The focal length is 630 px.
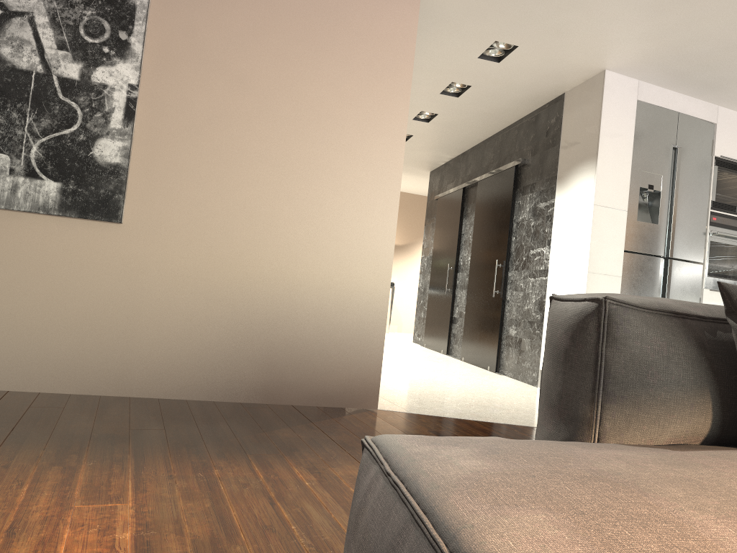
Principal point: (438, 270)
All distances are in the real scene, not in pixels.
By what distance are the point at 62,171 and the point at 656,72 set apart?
3968mm

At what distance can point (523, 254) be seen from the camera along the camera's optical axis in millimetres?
5813

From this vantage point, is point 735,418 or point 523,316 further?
point 523,316

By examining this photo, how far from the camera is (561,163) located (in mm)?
5295

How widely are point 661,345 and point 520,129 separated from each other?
17.0 feet

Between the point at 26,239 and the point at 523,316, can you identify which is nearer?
the point at 26,239

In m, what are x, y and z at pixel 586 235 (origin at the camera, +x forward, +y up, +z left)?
(4.79, 0.27, -1.12)

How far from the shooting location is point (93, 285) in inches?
123

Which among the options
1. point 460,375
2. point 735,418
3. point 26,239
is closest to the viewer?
point 735,418

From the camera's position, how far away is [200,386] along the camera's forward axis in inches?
128

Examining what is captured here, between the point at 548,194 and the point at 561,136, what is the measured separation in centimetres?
49

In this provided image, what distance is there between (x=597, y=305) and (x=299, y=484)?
1218 mm

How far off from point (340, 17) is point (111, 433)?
240cm

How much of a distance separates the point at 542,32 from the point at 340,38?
1.49 metres

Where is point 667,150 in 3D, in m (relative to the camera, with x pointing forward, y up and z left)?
(5.05, 0.95, -1.83)

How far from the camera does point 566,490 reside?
2.61 feet

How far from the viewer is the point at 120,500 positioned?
174 cm

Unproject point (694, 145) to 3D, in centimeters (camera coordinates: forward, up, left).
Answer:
(519, 102, -210)

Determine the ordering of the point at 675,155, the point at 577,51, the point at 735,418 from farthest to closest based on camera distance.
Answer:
the point at 675,155
the point at 577,51
the point at 735,418

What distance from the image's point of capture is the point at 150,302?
3.20 meters

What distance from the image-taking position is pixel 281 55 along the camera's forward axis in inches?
134

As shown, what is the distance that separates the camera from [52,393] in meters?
3.06

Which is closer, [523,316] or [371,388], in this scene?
[371,388]
